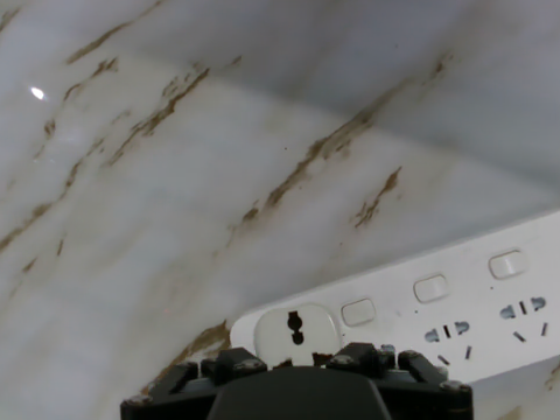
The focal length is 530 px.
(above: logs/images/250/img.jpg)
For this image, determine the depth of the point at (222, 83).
Approx. 33.6cm
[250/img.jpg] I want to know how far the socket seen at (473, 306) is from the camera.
Approx. 28.5cm
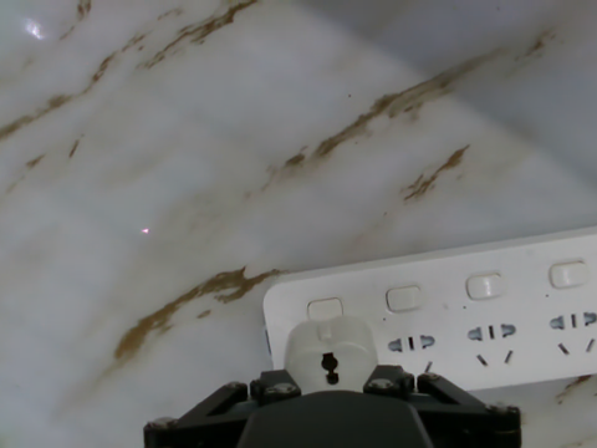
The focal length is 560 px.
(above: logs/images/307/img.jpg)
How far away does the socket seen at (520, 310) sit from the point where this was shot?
Approx. 28.4cm
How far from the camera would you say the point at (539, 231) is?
Approx. 30.8cm
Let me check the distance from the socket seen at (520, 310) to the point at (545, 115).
Approx. 10.8cm
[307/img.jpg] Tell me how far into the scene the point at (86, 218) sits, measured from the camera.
Approx. 33.6cm
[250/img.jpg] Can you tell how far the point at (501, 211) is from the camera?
Approx. 31.1cm
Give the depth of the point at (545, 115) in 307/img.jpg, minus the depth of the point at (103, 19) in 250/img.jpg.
-4.6cm
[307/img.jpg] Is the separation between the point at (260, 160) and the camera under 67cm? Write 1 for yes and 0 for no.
1
